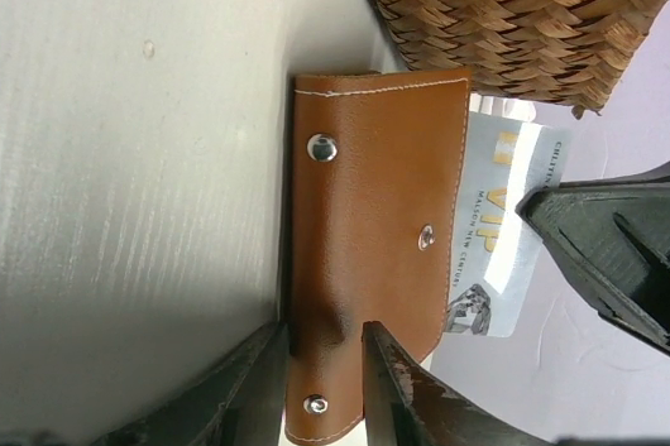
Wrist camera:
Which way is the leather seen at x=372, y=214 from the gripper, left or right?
right
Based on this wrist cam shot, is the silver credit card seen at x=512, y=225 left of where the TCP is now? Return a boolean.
False
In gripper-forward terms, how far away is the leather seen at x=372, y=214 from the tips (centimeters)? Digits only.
2
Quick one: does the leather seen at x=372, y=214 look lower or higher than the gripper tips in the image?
Higher
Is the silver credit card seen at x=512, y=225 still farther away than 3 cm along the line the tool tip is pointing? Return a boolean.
True
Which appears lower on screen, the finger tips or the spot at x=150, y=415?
The spot at x=150, y=415
